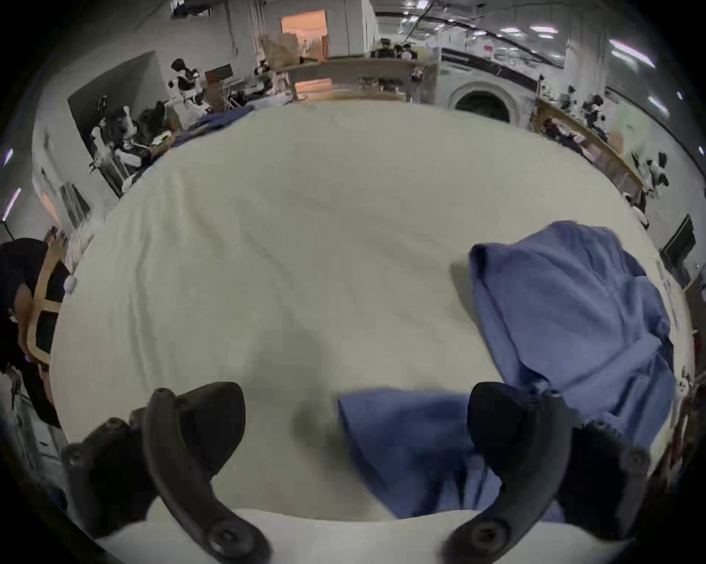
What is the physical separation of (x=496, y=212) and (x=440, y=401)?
212 millimetres

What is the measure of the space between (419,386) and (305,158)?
0.309 meters

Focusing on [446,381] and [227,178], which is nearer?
[446,381]

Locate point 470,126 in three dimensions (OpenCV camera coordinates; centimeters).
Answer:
(30.5, -40.9, 39.0)

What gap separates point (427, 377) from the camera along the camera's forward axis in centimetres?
11.8

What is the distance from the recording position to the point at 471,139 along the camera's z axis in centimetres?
32.7

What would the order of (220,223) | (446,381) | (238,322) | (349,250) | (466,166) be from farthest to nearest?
(466,166) > (220,223) > (349,250) > (238,322) > (446,381)

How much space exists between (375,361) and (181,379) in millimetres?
150

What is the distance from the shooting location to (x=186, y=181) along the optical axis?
275 millimetres

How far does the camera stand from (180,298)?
0.501 ft

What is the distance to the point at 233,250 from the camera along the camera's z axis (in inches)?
6.98

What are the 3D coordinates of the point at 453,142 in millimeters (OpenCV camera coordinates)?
(187, -263, 306)

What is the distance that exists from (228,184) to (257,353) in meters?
0.251

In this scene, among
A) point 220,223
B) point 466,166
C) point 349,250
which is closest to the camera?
point 349,250

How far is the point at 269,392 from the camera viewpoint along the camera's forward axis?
11.5 centimetres

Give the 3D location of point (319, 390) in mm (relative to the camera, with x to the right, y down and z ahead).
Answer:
(-21, 66, 117)

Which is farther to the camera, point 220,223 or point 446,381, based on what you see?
point 220,223

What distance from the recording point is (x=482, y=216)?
0.635ft

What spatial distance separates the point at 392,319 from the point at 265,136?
448mm

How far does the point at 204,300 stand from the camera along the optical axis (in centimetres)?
15.1

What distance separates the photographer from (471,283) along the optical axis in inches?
5.92

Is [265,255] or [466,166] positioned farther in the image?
[466,166]

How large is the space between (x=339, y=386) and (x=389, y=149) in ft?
1.038
